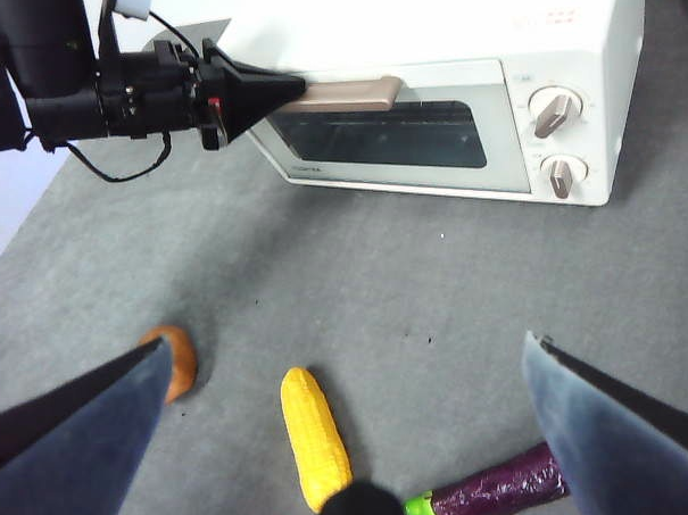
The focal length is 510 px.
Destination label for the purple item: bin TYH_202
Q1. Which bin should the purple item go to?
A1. The purple item should go to bin TYH_202.

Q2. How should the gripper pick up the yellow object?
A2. Grip it gently around the middle, across its narrow width.

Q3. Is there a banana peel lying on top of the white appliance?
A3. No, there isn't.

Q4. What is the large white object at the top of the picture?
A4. It is a white toaster oven with two knobs on its front.

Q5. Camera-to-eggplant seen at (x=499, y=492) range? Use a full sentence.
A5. From the viewpoint of this photo, the eggplant seen at (x=499, y=492) is 381 millimetres away.

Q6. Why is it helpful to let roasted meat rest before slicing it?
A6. Resting lets the juices settle so the meat stays moist when it is cut.

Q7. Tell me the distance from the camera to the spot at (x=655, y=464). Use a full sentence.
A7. From the lens, the spot at (x=655, y=464) is about 86 millimetres away.

